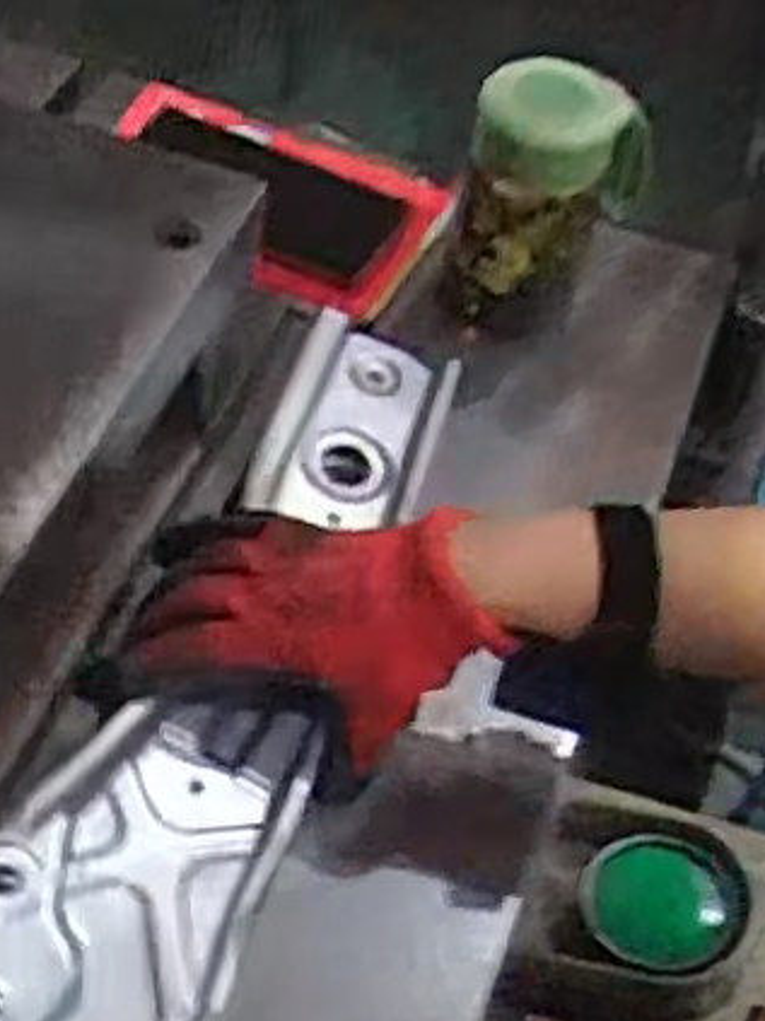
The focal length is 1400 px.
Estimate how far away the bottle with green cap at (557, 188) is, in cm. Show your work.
Endpoints: (529, 56), (482, 326)
Real size ≈ 13.6 cm
Size in the image = √((529 - 482)² + (326 - 56)²) = 274 px
Distance = focal length · real size / size in the image = 1400 · 13.6 / 274 = 69.5 cm
